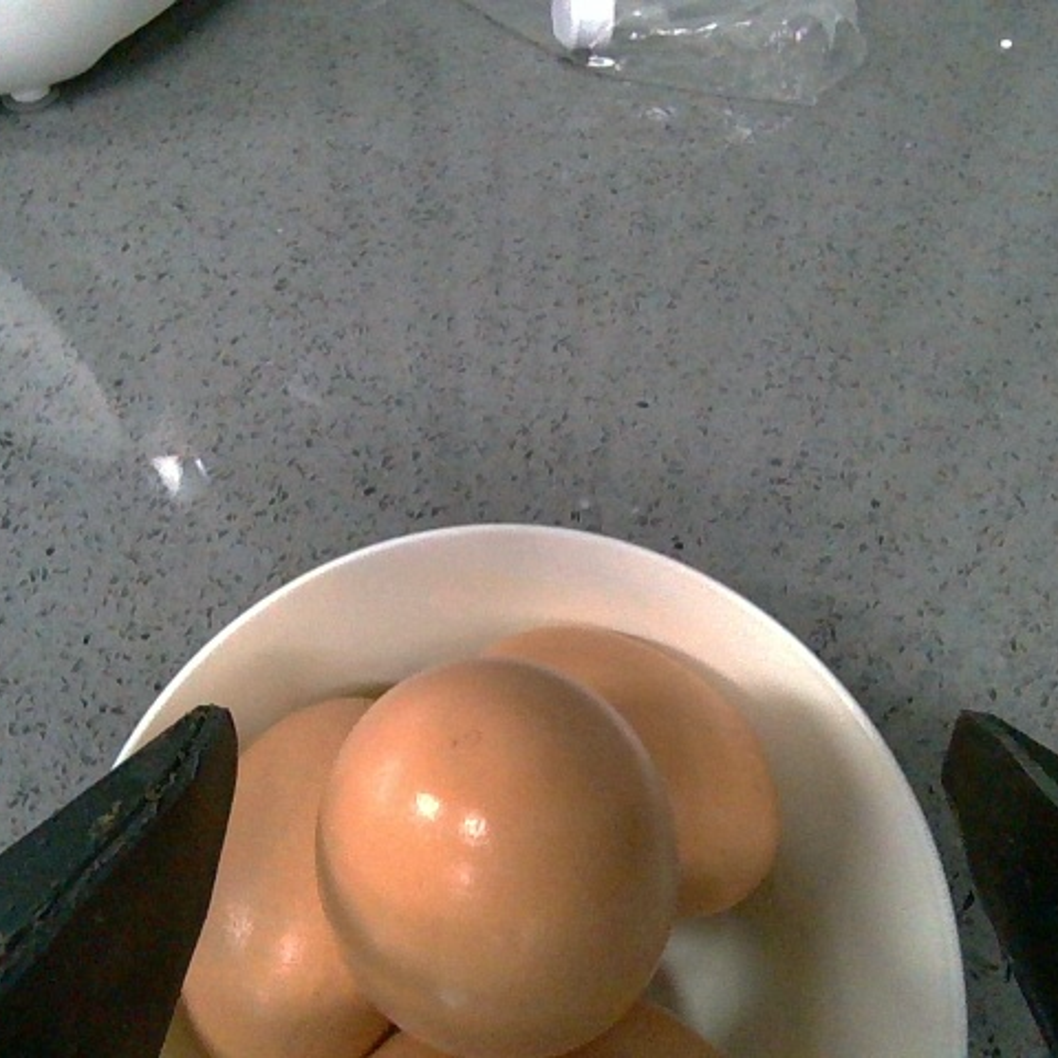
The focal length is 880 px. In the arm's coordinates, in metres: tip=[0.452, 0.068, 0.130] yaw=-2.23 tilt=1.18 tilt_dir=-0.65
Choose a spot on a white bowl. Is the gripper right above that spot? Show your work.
White bowl: at (391, 607)
Where the gripper would land: (571, 736)
Error right in the picture: about -0.026 m
Error up in the picture: about 0.035 m
Picture right, in the arm's axes = (cos(yaw), sin(yaw)) = (cos(-2.23), sin(-2.23)) = (-0.612, -0.790)
Picture up, in the arm's axes = (-sin(yaw), cos(yaw)) = (0.790, -0.612)
Move = error right * picture right + error up * picture up = -0.026 * (-0.612, -0.790) + 0.035 * (0.790, -0.612) = (0.044, -0.001) m
Goal = tip + move = (0.452, 0.068) + (0.044, -0.001) = (0.496, 0.067) m
Distance to move = sqrt(0.044^2 + (-0.001)^2) = 0.044 m
Lined up (within 0.02 m)? 0.044 >= 0.02, so no
